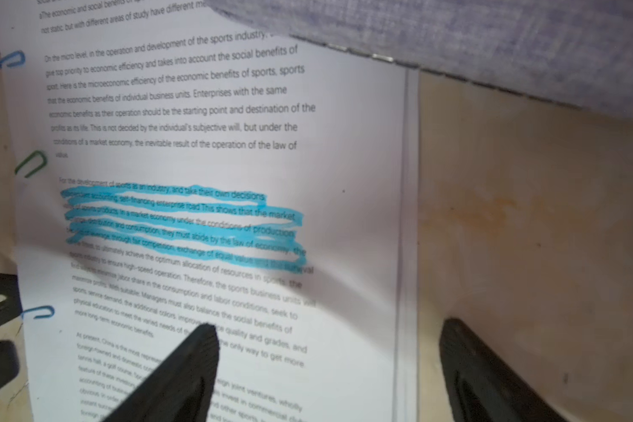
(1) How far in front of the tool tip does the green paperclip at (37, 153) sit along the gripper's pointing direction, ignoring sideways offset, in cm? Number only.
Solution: 8.6
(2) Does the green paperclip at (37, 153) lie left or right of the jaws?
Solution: left
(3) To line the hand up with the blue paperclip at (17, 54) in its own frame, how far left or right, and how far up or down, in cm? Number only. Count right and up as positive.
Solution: [-16.9, 7.7]
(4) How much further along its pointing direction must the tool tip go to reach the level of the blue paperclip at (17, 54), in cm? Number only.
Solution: 10.4
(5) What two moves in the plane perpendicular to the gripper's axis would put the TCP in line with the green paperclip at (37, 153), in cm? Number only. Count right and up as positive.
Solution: [-16.3, 3.1]
